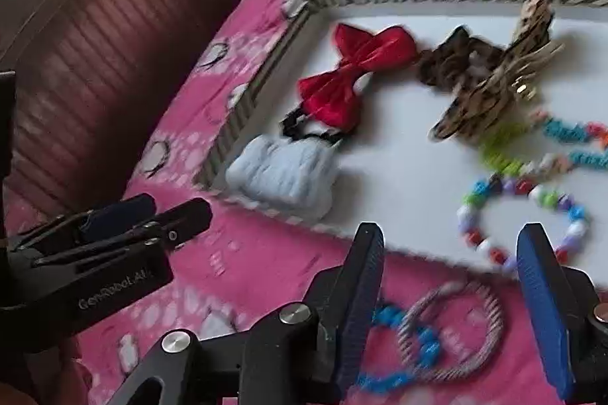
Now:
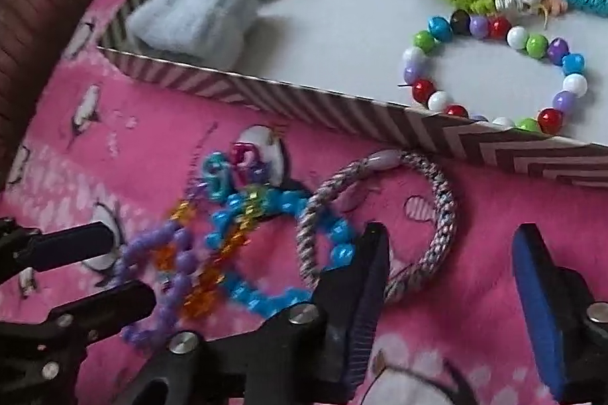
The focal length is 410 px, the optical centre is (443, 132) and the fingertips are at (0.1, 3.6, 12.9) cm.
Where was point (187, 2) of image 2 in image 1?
[282, 163]
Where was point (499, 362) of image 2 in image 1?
out of view
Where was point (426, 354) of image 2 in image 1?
out of view
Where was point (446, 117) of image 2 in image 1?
[494, 265]
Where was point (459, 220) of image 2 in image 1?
[504, 323]
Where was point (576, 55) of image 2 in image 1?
[578, 206]
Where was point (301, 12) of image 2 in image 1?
[371, 167]
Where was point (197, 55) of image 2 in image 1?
[299, 208]
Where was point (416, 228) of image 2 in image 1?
[476, 329]
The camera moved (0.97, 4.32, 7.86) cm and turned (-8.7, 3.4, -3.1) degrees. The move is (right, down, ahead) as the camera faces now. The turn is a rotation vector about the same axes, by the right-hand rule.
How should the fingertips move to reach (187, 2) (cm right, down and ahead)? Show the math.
Same point in image 1: (282, 163)
Lens distortion: too large to triangulate
Depth ≈ 17.5 cm
Right of the camera ≈ -13.3 cm
Down from the camera ≈ -6.8 cm
Offset = (right, down, depth) - fingertips = (-13.3, -6.8, 17.5) - (0.1, 3.6, 12.9) = (-13.4, -10.4, 4.6) cm
If I closed now, would that point be between the fingertips? no
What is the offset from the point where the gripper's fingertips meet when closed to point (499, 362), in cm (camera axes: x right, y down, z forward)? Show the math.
Same point in image 1: out of view, so can't triangulate
Depth ≈ 11.7 cm
Right of the camera ≈ 1.8 cm
Down from the camera ≈ 7.5 cm
Offset = (right, down, depth) - fingertips = (1.8, 7.5, 11.7) - (0.1, 3.6, 12.9) = (1.7, 3.9, -1.2) cm
If I closed now, would that point be between the fingertips? no
